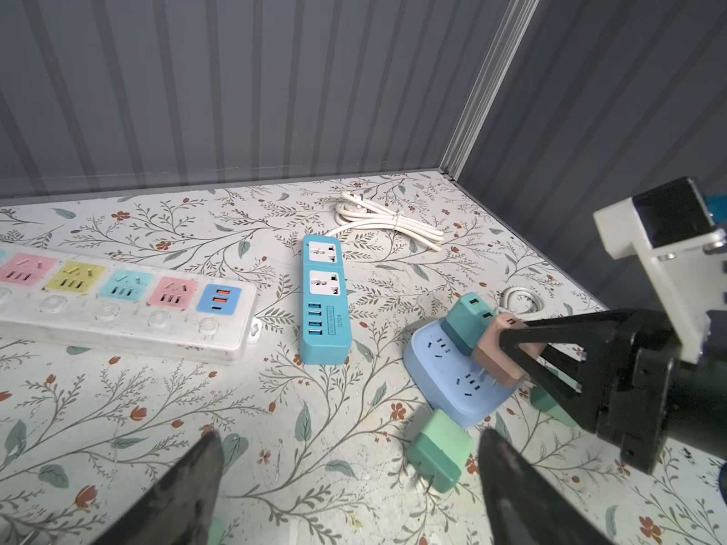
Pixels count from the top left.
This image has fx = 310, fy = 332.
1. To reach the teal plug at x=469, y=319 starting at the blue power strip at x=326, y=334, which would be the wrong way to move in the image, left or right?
left
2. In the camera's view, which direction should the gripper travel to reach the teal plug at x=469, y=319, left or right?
right
